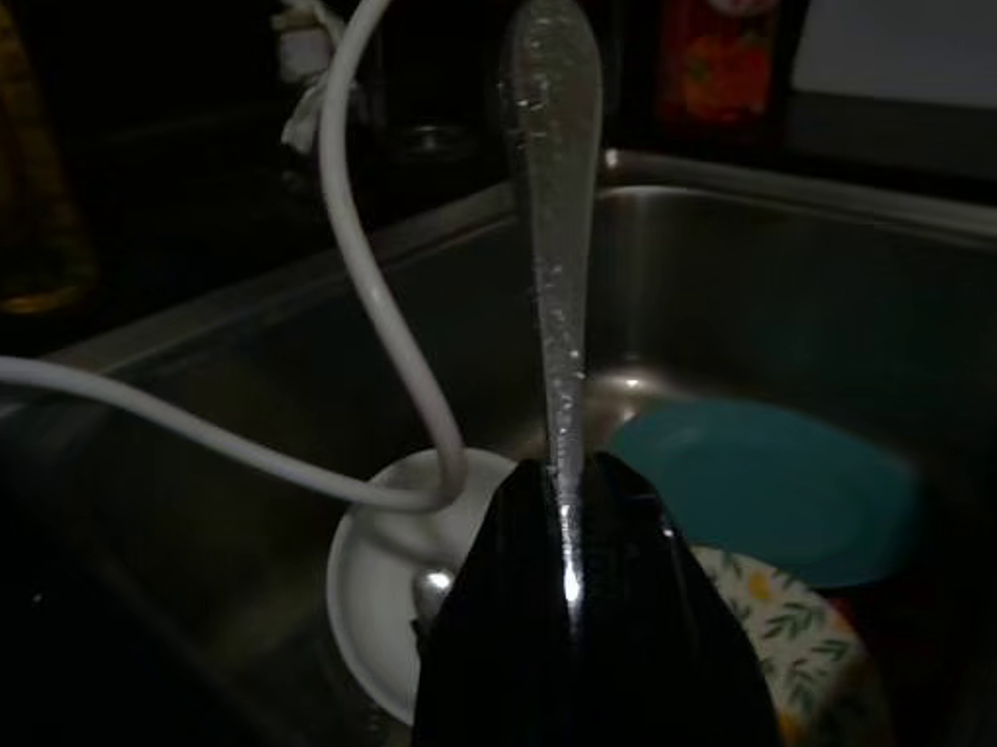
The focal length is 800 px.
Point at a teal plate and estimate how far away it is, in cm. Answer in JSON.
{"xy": [765, 482], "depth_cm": 51.4}
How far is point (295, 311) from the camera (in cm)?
39.5
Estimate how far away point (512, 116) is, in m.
0.12
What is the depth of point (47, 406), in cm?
32.2
